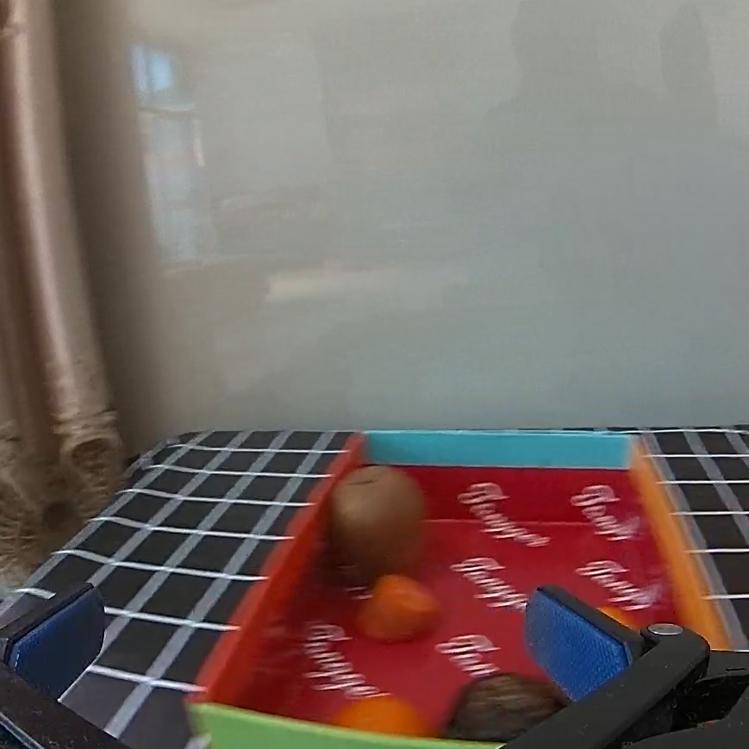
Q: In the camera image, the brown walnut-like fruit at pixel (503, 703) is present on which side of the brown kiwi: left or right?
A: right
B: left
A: A
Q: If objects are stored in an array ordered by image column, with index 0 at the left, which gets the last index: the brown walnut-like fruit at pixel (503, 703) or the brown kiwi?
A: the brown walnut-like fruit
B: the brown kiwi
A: A
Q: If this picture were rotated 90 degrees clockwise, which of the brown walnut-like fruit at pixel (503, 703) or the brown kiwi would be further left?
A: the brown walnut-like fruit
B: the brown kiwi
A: A
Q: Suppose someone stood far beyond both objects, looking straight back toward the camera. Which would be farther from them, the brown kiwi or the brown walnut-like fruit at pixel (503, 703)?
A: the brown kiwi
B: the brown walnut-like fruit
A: B
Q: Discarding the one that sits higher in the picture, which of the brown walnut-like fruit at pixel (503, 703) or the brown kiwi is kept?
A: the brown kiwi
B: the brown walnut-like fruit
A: B
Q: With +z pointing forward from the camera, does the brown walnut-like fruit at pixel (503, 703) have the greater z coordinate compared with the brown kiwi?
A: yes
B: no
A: B
